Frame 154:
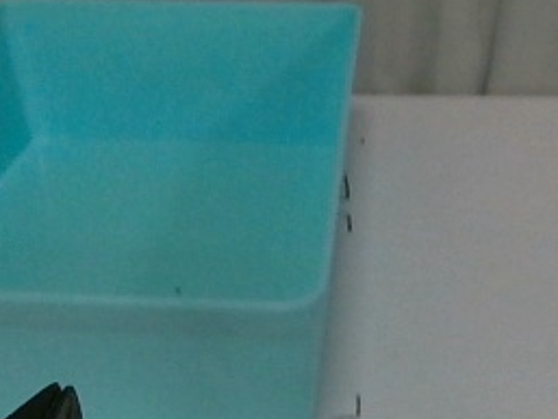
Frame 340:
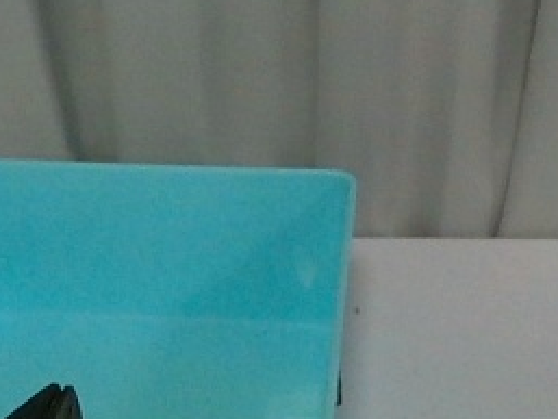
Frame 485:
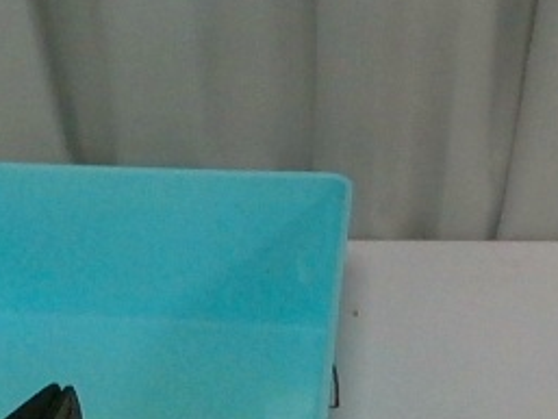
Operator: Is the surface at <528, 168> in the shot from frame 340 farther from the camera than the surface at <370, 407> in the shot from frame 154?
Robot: Yes
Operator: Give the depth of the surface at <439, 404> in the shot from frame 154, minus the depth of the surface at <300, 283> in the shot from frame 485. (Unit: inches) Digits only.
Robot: -3.0
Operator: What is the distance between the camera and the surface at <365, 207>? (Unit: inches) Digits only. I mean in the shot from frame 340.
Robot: 23.3
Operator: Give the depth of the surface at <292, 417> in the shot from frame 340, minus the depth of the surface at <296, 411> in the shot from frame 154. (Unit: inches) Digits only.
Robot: 5.3
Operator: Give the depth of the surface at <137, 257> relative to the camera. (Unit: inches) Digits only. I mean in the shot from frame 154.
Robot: 20.3
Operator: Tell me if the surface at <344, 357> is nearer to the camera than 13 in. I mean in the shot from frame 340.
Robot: No
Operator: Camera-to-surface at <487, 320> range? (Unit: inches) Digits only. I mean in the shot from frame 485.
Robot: 20.7
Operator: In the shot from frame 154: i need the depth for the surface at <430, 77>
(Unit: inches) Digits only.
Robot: 25.1
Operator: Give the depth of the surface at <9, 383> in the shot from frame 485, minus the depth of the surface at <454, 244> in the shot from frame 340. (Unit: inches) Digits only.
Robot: -4.3
